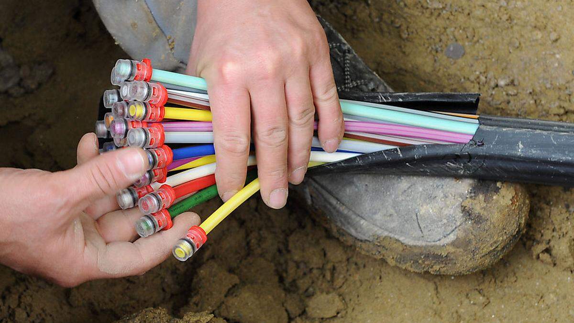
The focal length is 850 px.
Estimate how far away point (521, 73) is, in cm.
64.1
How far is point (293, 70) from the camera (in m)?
0.487
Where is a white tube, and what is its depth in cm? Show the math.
Location: (250, 161)
Opposite edges: (152, 183), (358, 154)
Span in the image = sqrt((358 - 152)^2 + (183 - 154)^2) = 208 px
Actual span ≈ 12.5 cm
Distance = focal length * actual span / span in the image = 850 * 12.5 / 208 = 51.1 cm
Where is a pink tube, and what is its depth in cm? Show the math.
Location: (349, 128)
Opposite edges: (163, 123), (470, 135)
Span in the image = sqrt((470 - 163)^2 + (135 - 123)^2) = 307 px
Actual span ≈ 18.9 cm
Distance = focal length * actual span / span in the image = 850 * 18.9 / 307 = 52.3 cm
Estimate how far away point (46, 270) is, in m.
0.488
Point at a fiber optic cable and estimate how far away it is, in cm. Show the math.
Location: (212, 223)
Opposite edges: (174, 256), (326, 153)
Span in the image = sqrt((326 - 174)^2 + (256 - 153)^2) = 184 px
Actual span ≈ 10.5 cm
Distance = focal length * actual span / span in the image = 850 * 10.5 / 184 = 48.5 cm
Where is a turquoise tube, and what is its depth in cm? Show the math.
Location: (344, 105)
Opposite edges: (151, 75), (477, 128)
Span in the image = sqrt((477 - 151)^2 + (128 - 75)^2) = 330 px
Actual span ≈ 20.4 cm
Distance = focal length * actual span / span in the image = 850 * 20.4 / 330 = 52.5 cm
